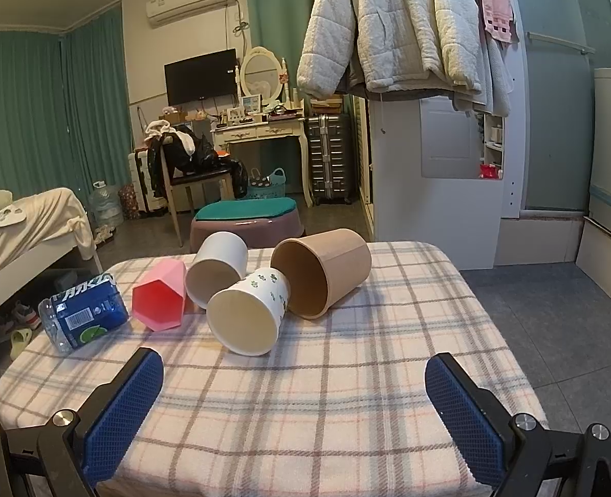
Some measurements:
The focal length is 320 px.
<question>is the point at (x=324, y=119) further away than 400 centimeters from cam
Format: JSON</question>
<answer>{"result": false}</answer>
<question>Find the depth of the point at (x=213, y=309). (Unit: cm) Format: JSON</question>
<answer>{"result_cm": 28.8}</answer>
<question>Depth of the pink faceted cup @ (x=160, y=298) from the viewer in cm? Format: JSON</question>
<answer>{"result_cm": 32.8}</answer>
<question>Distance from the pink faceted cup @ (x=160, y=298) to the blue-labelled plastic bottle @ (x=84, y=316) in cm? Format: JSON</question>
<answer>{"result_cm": 10.3}</answer>
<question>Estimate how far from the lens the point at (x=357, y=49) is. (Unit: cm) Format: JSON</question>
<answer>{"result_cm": 92.9}</answer>
